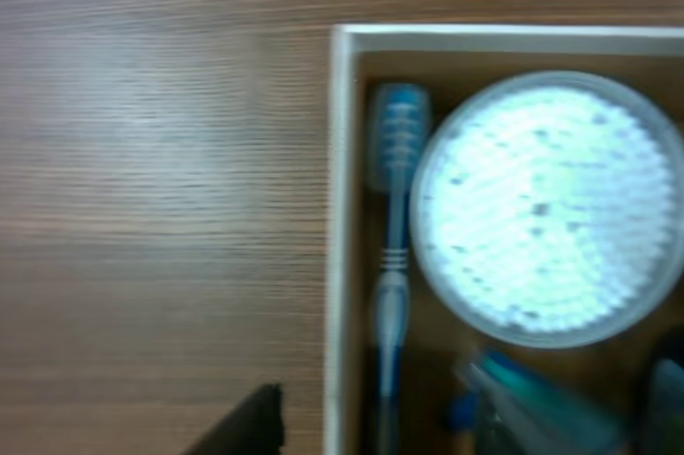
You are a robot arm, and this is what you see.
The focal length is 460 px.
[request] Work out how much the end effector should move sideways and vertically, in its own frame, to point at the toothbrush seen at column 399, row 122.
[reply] 0.7 cm to the right and 4.3 cm up
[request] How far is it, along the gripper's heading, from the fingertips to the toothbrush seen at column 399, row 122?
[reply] roughly 8.4 cm
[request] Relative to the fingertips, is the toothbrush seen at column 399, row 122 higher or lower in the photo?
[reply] higher
